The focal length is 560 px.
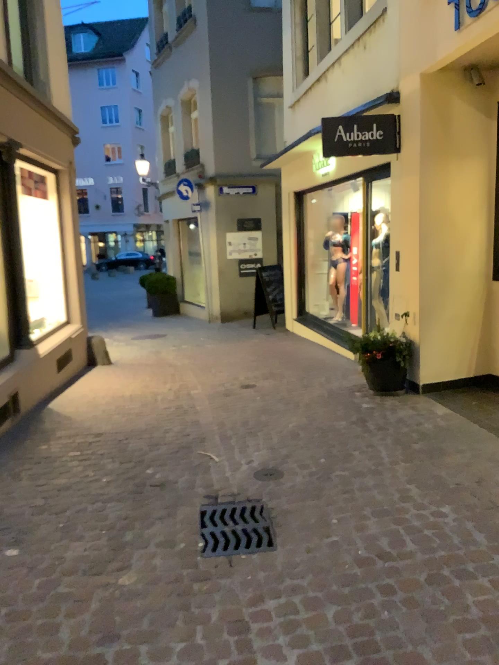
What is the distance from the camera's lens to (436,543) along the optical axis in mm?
2582

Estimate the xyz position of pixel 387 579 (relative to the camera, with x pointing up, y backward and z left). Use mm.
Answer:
(-1064, -2330, -581)

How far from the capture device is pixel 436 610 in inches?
83.0

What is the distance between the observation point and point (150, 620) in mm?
2127

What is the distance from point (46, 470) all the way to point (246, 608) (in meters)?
2.02

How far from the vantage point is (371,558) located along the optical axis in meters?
2.50

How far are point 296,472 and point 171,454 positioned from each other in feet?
3.12

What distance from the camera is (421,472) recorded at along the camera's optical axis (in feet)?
11.1

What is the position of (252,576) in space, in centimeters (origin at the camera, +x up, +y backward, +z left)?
(-110, -243, -2)

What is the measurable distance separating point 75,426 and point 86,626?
8.96 feet

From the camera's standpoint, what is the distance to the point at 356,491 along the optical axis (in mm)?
3221

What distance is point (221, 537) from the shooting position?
282 centimetres

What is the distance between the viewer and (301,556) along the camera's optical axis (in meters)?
2.58

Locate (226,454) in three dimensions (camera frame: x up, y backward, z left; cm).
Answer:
(-92, -396, 16)

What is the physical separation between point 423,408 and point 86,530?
9.76ft

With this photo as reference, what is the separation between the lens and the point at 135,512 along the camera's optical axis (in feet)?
10.1
